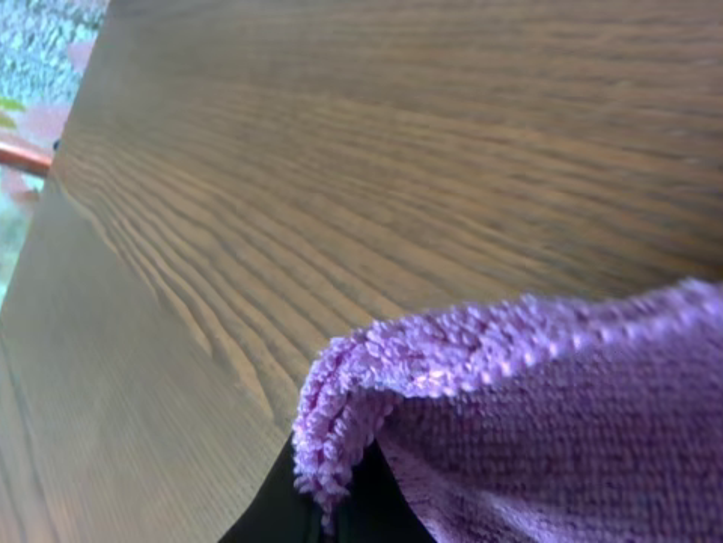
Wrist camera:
Prompt: From the camera, how far is the spot at pixel 213,165? Give it in cm. Digits only.
Response: 28.5

Prompt: The spot at pixel 305,305 or the spot at pixel 21,119: which one is farther away from the camera?
Response: spot at pixel 21,119

Prompt: Tell me the distance from the viewpoint to the spot at pixel 636,121. Give it in cm. Digits only.
Response: 13.7

Prompt: Range to the spot at pixel 716,27? Give it in cm. Digits only.
Response: 12.9

Prompt: I want to know how far the spot at pixel 410,222 is from the camera. Give it in cm. Digits only.
Response: 18.0

Prompt: I want to know how far the spot at pixel 651,184 is from the camera. Give it in cm. Digits only.
Response: 13.1

